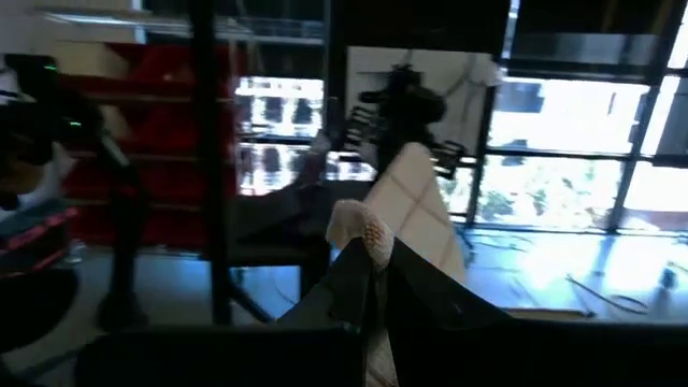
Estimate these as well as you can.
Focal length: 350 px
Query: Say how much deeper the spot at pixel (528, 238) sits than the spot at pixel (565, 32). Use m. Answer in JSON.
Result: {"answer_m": 0.56}
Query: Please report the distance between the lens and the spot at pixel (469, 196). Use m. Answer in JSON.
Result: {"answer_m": 3.38}
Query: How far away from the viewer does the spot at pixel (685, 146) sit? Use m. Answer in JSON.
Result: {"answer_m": 3.02}
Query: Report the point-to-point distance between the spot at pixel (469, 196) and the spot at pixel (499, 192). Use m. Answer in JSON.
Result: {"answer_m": 0.29}
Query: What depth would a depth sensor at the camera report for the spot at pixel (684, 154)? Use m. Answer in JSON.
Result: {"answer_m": 3.04}
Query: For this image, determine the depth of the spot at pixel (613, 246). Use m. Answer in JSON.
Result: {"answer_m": 3.25}
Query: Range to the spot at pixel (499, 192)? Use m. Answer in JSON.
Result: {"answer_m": 3.36}
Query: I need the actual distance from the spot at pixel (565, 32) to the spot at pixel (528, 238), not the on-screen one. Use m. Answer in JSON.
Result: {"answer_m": 1.86}
